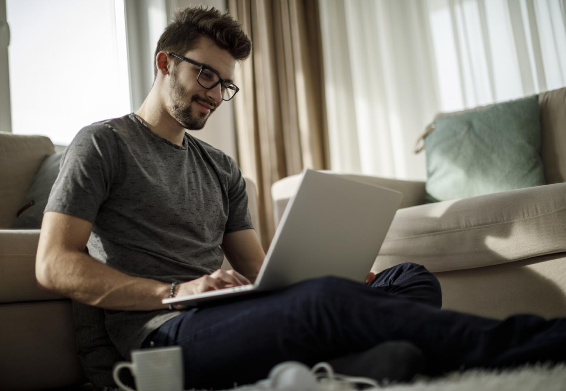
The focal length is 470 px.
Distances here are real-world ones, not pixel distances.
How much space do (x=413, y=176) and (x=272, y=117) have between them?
93 centimetres

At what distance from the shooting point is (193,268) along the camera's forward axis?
113 centimetres

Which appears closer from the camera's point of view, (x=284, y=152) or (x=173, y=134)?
(x=173, y=134)

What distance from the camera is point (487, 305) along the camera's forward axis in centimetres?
152

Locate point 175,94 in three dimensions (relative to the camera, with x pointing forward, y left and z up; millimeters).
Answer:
(1312, 298, 279)

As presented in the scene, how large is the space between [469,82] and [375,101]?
550 mm

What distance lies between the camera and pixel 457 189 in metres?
2.10

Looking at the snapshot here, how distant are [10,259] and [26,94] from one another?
135cm

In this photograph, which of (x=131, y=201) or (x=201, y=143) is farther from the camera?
(x=201, y=143)

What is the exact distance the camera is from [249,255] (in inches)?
53.9

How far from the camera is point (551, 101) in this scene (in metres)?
2.17

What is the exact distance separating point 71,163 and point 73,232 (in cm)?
16

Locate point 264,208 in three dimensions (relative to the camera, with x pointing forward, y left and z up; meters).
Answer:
(2.90, 0.12, -0.08)

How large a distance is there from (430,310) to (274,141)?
2.25m

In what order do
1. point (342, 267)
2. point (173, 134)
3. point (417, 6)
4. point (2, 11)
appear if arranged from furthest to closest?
point (417, 6) > point (2, 11) > point (173, 134) > point (342, 267)

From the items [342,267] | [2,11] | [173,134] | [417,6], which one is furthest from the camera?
[417,6]

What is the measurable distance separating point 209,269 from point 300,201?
0.41m

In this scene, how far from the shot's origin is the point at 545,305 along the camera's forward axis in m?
1.45

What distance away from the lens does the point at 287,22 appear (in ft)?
9.84

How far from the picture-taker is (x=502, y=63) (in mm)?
2623

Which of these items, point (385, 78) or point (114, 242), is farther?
point (385, 78)

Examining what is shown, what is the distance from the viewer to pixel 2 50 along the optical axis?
2094 mm

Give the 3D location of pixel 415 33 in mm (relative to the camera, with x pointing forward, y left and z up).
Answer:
(2873, -802, 982)
